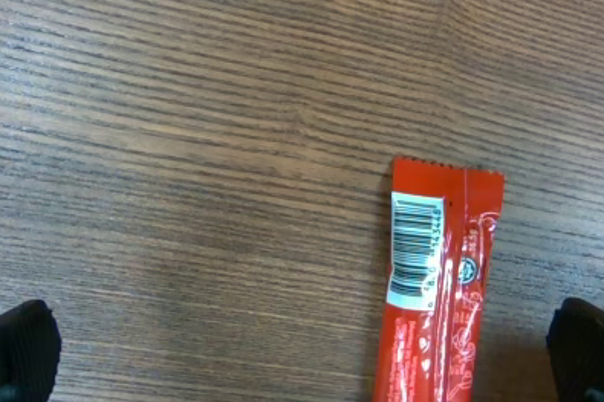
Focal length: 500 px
If I widen the canvas only on the side where the thin red foil stick packet at pixel <447, 197> lies relative to the gripper, do I extend the right or left edge? Answer: Right.
If you were aiming the camera, would you swing it right or left to put the thin red foil stick packet at pixel <447, 197> dead centre? Answer: Right.
